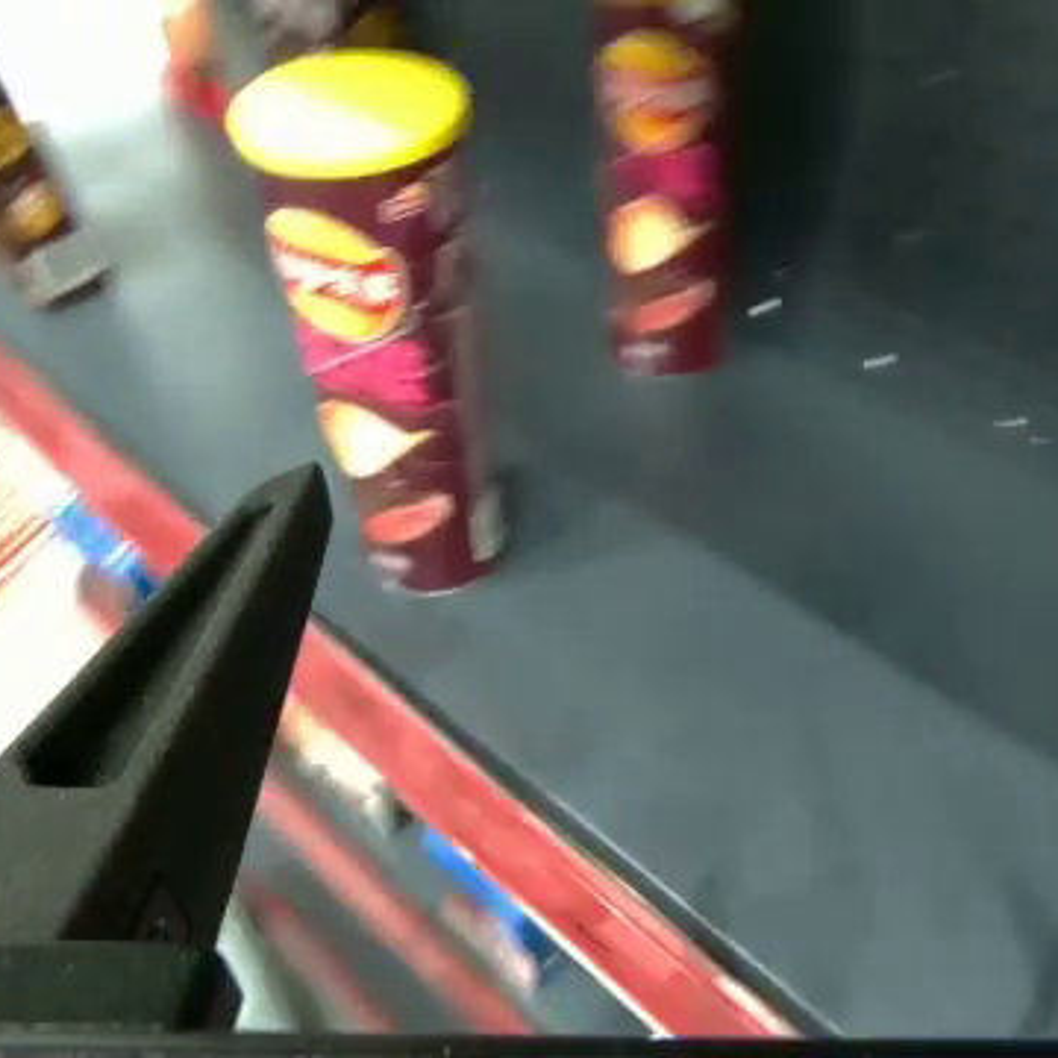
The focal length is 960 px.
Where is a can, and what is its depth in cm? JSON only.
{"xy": [656, 274], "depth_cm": 48.7}
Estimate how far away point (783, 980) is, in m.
0.319
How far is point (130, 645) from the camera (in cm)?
8.9
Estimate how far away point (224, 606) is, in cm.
9.3
